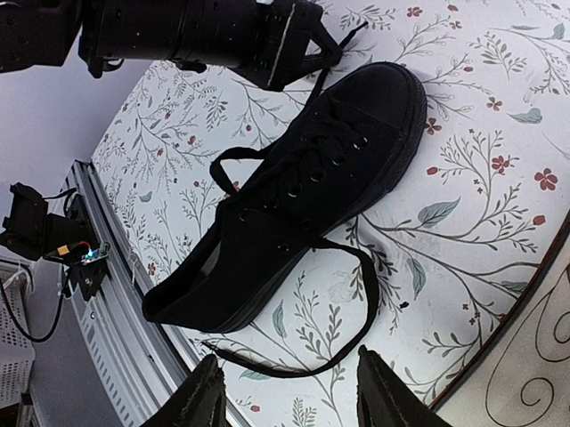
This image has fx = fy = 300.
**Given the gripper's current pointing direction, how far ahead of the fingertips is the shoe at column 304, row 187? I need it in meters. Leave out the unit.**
0.108

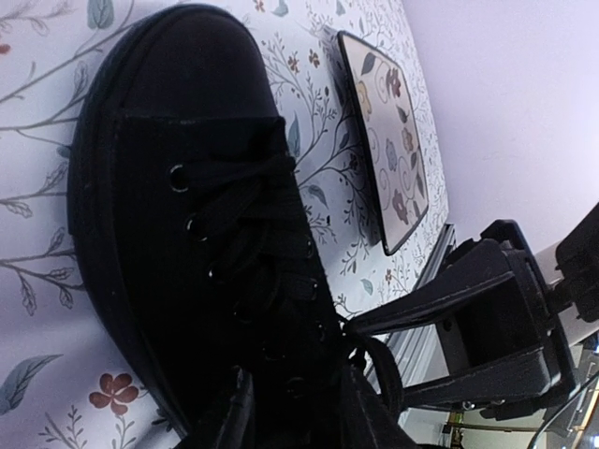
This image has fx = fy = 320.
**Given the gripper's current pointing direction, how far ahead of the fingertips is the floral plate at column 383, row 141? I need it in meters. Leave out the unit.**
0.261

